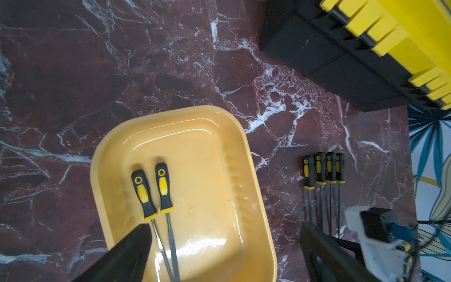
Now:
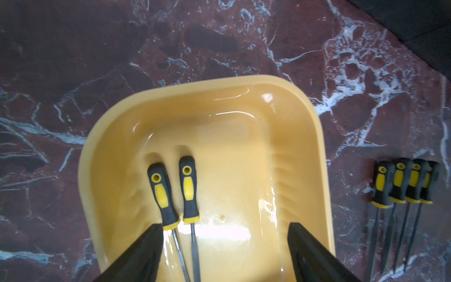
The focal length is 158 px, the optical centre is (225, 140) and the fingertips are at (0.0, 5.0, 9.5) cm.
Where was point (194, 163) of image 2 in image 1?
[167, 168]
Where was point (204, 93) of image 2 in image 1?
[171, 118]
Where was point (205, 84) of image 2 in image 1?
[172, 112]
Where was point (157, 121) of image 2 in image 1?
[138, 139]
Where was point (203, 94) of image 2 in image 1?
[171, 119]
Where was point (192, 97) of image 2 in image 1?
[163, 121]
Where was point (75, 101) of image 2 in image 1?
[74, 130]
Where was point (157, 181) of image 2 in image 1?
[139, 182]
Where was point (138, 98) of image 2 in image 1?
[126, 124]
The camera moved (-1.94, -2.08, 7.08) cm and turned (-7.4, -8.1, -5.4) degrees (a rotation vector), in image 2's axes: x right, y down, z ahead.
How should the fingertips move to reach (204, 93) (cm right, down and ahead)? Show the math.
Match in image 1: (171, 118)
Lens distortion: small
Corrected for the turn = (171, 118) rotated by (7.4, 8.1, 5.4) degrees = (197, 94)
Shift in x = 197 - 204 = -7 px, too small to triangulate
Depth by eye ≈ 10.6 cm
Right of the camera ≈ -1.4 cm
Down from the camera ≈ -3.0 cm
From the fingertips = (right, down, depth) - fingertips = (-1.4, -3.0, 10.6) - (0.0, 5.0, 9.5) = (-1.4, -8.0, 1.1) cm
If I closed now, would that point be between the fingertips? no
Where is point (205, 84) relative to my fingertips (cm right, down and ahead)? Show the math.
Match in image 1: (172, 112)
Lens distortion: small
Corrected for the turn = (172, 112) rotated by (7.4, 8.1, 5.4) degrees = (198, 88)
Shift in x = 198 - 205 = -7 px, too small to triangulate
Depth by eye ≈ 9.9 cm
Right of the camera ≈ -1.3 cm
Down from the camera ≈ -3.3 cm
From the fingertips = (right, down, depth) - fingertips = (-1.3, -3.3, 9.9) - (0.0, 5.0, 9.5) = (-1.3, -8.3, 0.4) cm
If I closed now, would that point be between the fingertips? no
